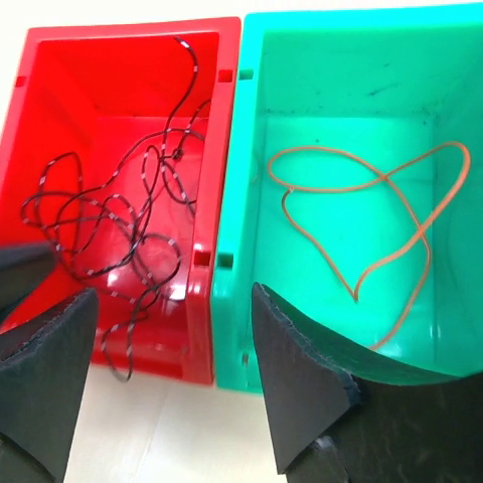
[request] How distant is the red bin at column 97, row 90 from the gripper fingertips?
[reply] 164 millimetres away.
